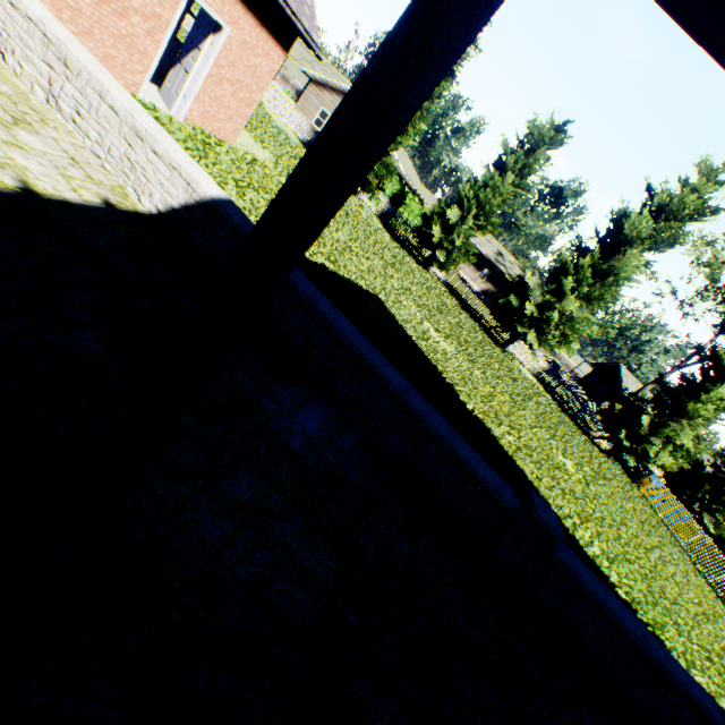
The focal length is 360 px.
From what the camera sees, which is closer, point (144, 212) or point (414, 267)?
point (144, 212)

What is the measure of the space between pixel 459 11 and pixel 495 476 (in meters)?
4.14

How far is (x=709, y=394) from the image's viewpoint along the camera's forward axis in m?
19.4

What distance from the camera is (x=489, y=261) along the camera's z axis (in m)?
44.6

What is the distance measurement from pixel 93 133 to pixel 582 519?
12.0 metres

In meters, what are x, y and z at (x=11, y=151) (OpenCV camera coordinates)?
(-3.42, -2.06, 3.53)

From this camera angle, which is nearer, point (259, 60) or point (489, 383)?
point (259, 60)

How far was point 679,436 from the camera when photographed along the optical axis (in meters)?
20.8

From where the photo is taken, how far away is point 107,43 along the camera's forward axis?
20.9 feet

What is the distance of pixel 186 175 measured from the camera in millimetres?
4227

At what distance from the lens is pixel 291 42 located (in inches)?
362

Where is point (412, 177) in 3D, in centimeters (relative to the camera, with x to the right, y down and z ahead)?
(533, -1959, 3834)

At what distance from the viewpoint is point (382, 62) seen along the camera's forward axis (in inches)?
43.3

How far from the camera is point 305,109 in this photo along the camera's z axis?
104ft

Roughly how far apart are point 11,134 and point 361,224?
579 inches

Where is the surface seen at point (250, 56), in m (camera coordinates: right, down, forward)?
(-2.66, -7.30, 8.64)

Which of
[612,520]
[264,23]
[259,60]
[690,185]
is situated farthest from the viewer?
[690,185]

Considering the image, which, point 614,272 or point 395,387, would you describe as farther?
point 614,272

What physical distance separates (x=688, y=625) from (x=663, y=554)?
5113mm

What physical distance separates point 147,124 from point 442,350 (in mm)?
8534

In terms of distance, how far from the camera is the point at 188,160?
4.30 m

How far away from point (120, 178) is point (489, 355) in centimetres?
1588

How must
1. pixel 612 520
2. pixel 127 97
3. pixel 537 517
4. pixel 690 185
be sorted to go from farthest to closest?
pixel 690 185 → pixel 612 520 → pixel 127 97 → pixel 537 517
